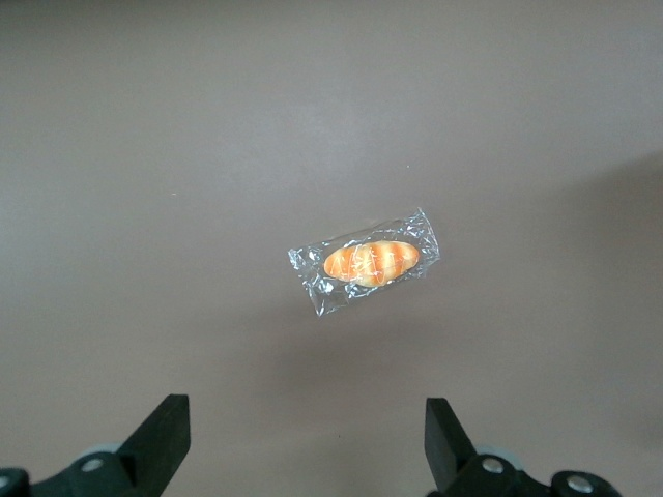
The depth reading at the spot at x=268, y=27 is 536 mm.
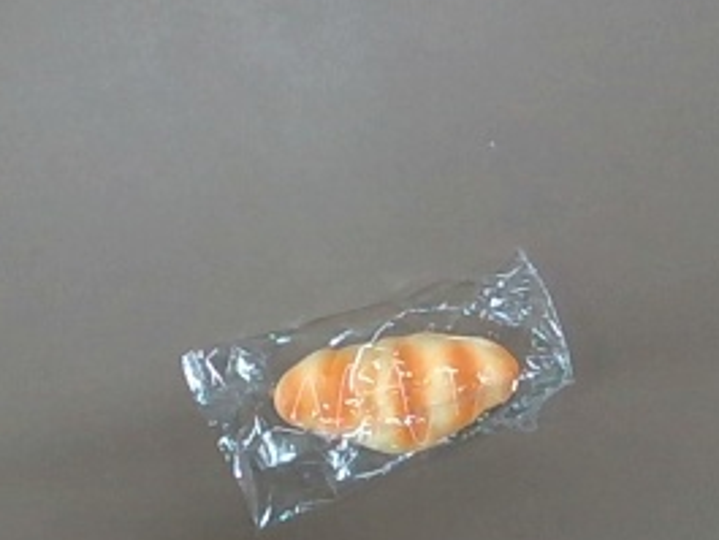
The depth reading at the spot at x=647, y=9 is 584 mm.
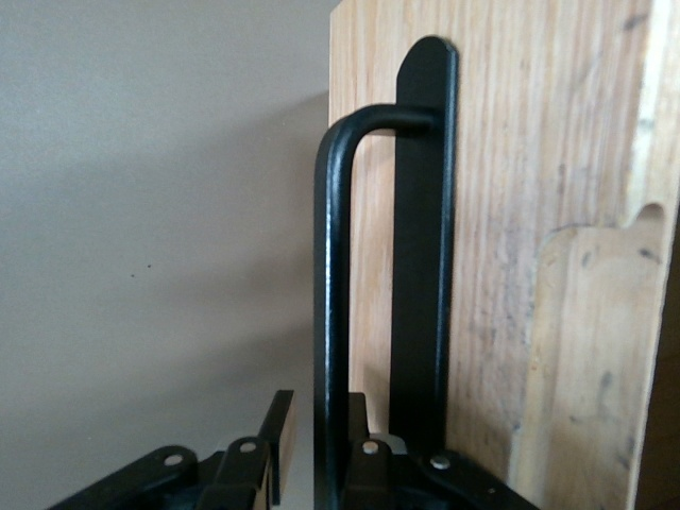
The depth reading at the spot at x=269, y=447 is 118 mm.
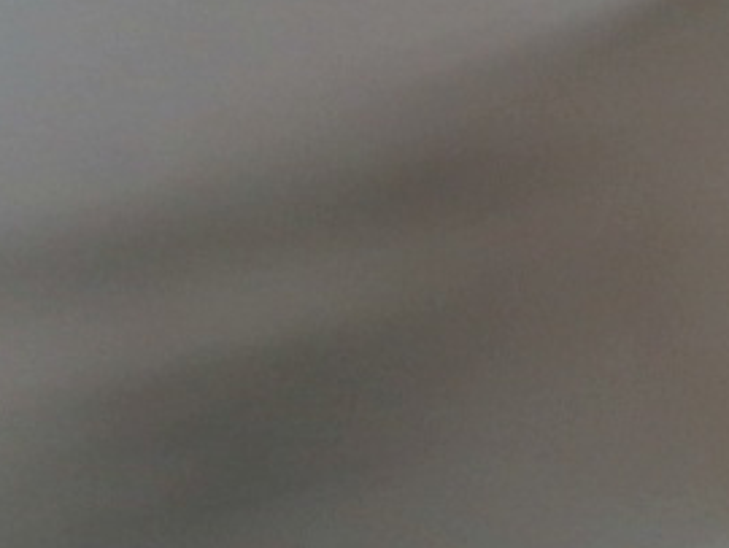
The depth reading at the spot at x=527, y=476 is 526 mm.
